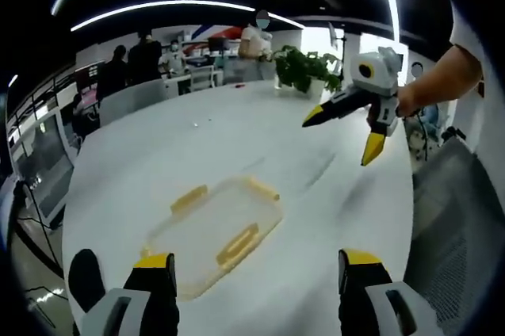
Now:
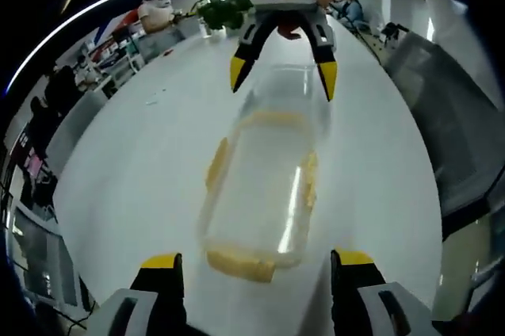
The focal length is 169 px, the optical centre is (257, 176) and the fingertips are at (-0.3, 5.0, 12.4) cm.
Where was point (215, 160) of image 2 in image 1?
[187, 195]
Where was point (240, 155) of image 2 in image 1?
[212, 202]
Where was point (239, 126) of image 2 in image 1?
[228, 180]
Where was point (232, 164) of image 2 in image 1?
[202, 205]
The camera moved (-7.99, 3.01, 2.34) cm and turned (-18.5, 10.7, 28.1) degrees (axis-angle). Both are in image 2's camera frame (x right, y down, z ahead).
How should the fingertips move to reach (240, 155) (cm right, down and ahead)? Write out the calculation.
In image 1: (212, 202)
Lens distortion: small
Corrected for the turn = (212, 202) rotated by (18.5, -10.7, -28.1) degrees = (184, 176)
Disparity in x = 184 - 240 = -56 px
Pixels from centre = 184 - 257 = -73 px
Depth = (focal length * move right - pixels from centre * move ahead) / disparity = (169 * (-7.99) - (-73) * 2.34) / (-56) = (-1350.31 - (-170.82)) / (-56) = -1179.49 / (-56) = 21.1 cm
Right of the camera = (x - centre x) * depth / focal length = (240 - 257) * 21.1 / 169 = -2.1 cm
Down from the camera = (y - centre y) * depth / focal length = (155 - 176) * 21.1 / 169 = -2.6 cm
From the fingertips = (right, down, depth) - fingertips = (-2.1, -2.6, 21.1) - (-0.3, 5.0, 12.4) = (-1.8, -7.6, 8.7) cm
Between the fingers? no
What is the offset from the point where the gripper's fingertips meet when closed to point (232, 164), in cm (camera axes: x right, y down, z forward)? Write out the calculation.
In image 1: (202, 205)
Lens distortion: small
Corrected for the turn = (202, 205) rotated by (18.5, -10.7, -28.1) degrees = (176, 184)
Disparity in x = 176 - 232 = -56 px
Pixels from centre = 176 - 257 = -81 px
Depth = (focal length * move right - pixels from centre * move ahead) / disparity = (169 * (-7.99) - (-81) * 2.34) / (-56) = (-1350.31 - (-189.54)) / (-56) = -1160.77 / (-56) = 20.7 cm
Right of the camera = (x - centre x) * depth / focal length = (232 - 257) * 20.7 / 169 = -3.1 cm
Down from the camera = (y - centre y) * depth / focal length = (164 - 176) * 20.7 / 169 = -1.5 cm
From the fingertips = (right, down, depth) - fingertips = (-3.1, -1.5, 20.7) - (-0.3, 5.0, 12.4) = (-2.8, -6.5, 8.3) cm
Between the fingers? no
